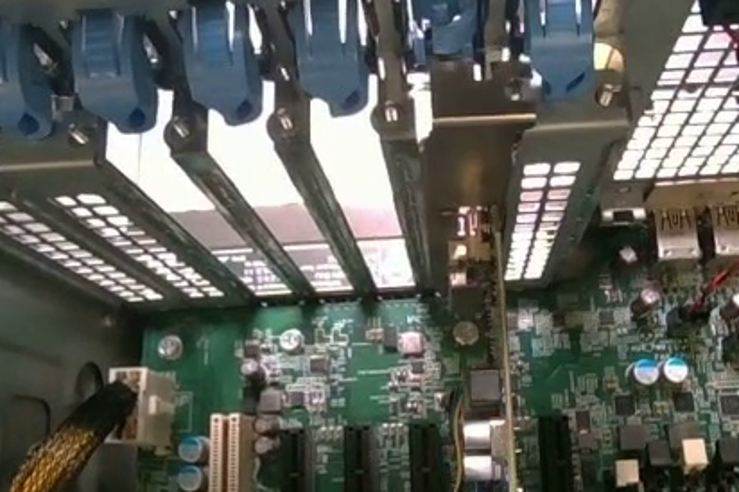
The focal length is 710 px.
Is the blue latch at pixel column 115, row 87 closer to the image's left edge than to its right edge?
Yes.
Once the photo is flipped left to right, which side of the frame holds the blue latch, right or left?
Right.
